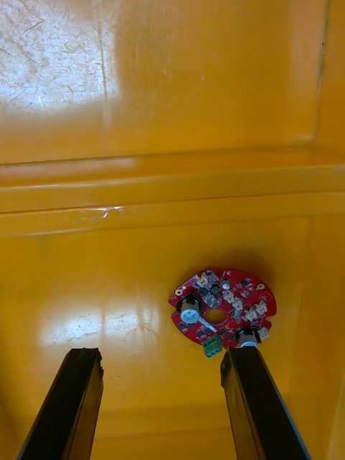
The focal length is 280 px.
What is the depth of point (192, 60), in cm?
19.2
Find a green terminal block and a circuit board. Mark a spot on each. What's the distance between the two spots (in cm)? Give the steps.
Green terminal block: pixel (211, 347), depth ≈ 25.6 cm
Circuit board: pixel (237, 299), depth ≈ 24.0 cm
Offset across the image ≈ 5.2 cm
Depth offset = 25.6 - 24.0 = 1.6 cm
Distance = sqrt(offset across the image^2 + depth offset^2) = sqrt(5.2^2 + 1.6^2) = 5.4 cm
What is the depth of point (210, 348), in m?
0.256
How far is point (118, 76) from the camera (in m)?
0.194
